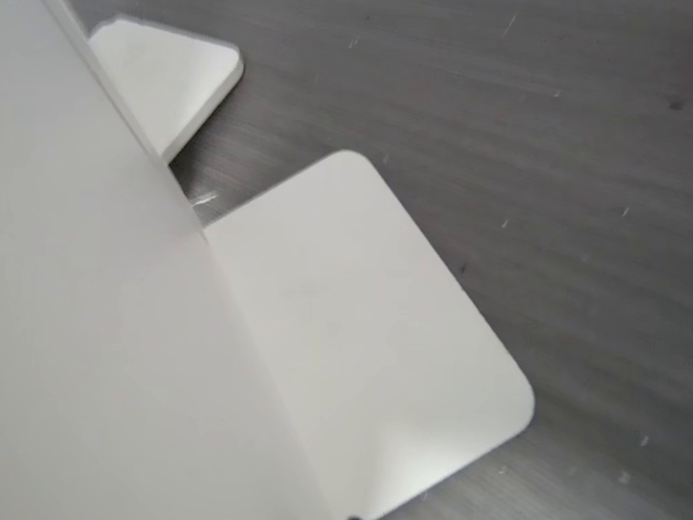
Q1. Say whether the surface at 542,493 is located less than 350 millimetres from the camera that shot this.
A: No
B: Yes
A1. B

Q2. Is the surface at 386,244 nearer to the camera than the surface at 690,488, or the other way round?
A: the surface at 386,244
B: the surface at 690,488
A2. B

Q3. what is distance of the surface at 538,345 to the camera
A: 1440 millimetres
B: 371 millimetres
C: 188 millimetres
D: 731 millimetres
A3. C

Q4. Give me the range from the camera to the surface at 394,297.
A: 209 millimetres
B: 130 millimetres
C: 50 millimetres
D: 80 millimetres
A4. A

